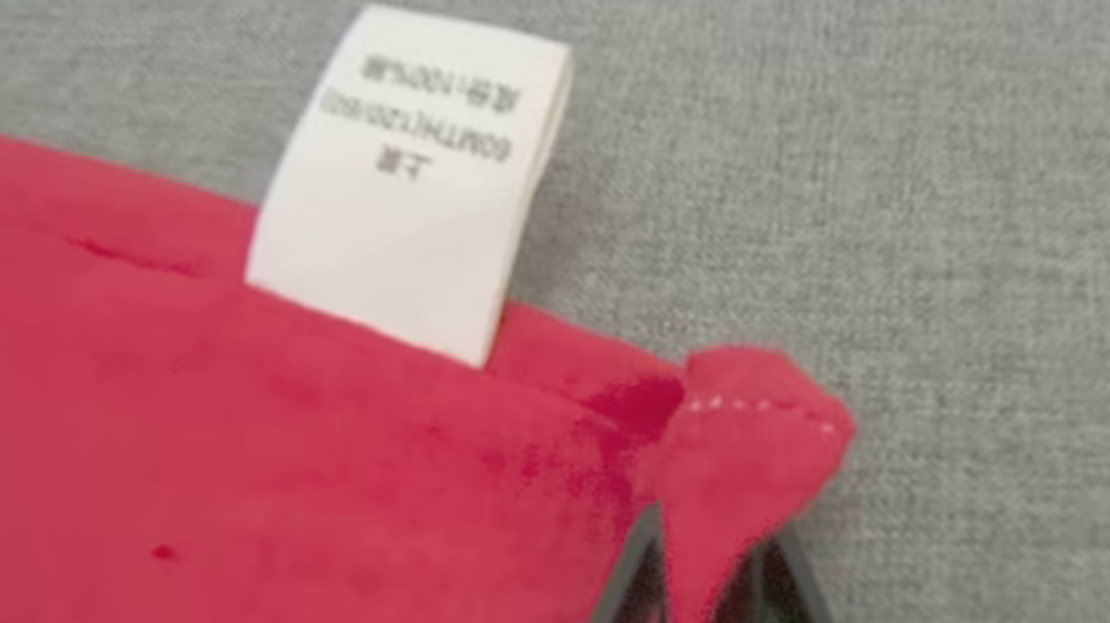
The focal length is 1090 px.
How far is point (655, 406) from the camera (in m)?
0.10
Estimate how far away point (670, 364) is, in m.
0.10
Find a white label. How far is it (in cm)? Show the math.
Pixel: (412, 179)
Edge pixels: (362, 323), (457, 18)
Size in the image = sqrt((457 - 362)^2 + (323 - 18)^2) = 319 px
Actual size ≈ 3.2 cm
Depth = focal length * actual size / size in the image = 1090 * 3.2 / 319 = 10.9 cm
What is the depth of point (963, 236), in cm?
12.1
